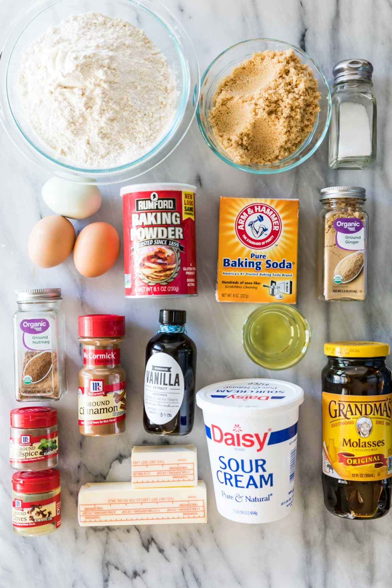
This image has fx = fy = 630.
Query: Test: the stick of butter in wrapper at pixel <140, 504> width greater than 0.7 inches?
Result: yes
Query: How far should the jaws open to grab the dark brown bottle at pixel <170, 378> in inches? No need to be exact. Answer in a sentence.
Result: The dark brown bottle at pixel <170, 378> is approximately 2 inches in width.
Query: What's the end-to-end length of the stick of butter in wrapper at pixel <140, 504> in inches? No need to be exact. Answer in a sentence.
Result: The actual length of the stick of butter in wrapper at pixel <140, 504> is close to 5 inches.
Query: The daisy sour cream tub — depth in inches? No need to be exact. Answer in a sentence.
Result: Looking through the camera, the daisy sour cream tub is about 21 inches away.
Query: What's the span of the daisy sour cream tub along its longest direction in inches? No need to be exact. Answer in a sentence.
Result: Based on the photo, the length of the daisy sour cream tub is estimated at 5 inches.
